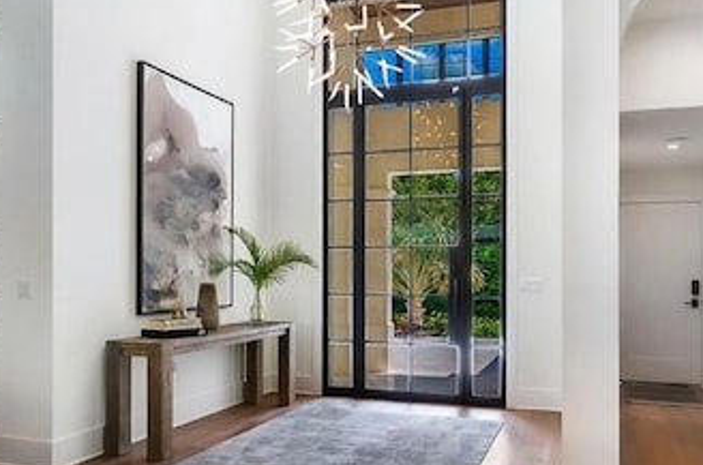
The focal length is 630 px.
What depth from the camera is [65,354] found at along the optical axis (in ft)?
12.6

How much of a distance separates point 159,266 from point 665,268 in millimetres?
5492

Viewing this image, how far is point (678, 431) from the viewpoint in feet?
14.8

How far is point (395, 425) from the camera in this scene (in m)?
4.69

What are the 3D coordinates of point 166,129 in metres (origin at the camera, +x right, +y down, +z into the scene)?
(-1.37, -0.75, 4.78)

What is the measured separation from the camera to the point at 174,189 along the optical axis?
4865 mm

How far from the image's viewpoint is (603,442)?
9.33ft

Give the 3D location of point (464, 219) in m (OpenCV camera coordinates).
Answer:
(1.03, -0.10, 5.69)

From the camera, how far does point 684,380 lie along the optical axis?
670 centimetres

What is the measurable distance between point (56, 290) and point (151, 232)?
3.04 ft

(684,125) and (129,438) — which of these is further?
(684,125)

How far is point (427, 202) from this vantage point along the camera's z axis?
19.2ft

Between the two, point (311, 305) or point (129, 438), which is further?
point (311, 305)

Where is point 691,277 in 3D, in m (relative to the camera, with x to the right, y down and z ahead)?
(3.81, 0.52, 6.82)

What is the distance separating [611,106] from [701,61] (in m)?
2.03

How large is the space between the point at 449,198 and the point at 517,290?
1.06 metres

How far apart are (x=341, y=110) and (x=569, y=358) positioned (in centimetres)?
391

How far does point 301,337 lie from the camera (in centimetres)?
614

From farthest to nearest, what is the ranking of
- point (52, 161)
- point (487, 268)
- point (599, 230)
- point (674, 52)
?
point (487, 268) > point (674, 52) > point (52, 161) > point (599, 230)

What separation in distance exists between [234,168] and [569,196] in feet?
11.3

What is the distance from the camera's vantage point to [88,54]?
4116 millimetres

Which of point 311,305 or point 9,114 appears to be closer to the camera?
point 9,114

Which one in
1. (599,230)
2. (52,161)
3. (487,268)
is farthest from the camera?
(487,268)
